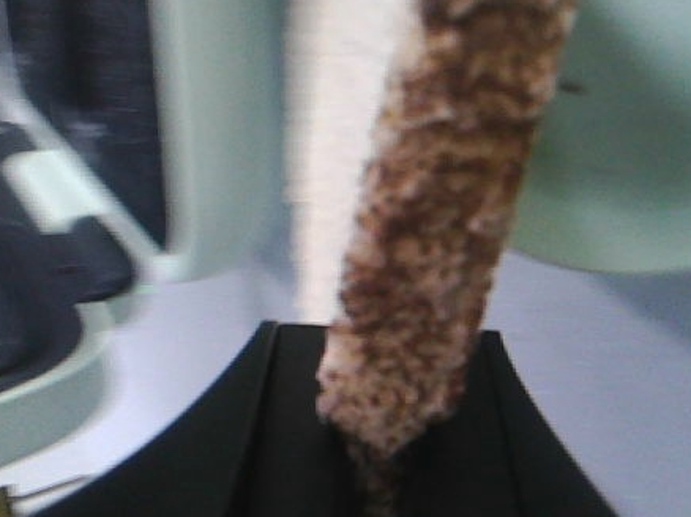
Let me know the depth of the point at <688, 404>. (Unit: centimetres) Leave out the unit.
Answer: 16.6
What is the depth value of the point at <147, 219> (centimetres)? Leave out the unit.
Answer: 26.8
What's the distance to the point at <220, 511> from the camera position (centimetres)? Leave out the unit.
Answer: 7.2
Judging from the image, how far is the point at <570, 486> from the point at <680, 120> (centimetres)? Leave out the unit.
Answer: 9.3
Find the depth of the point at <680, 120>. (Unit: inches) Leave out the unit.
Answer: 5.8
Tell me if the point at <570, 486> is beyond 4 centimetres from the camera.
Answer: yep
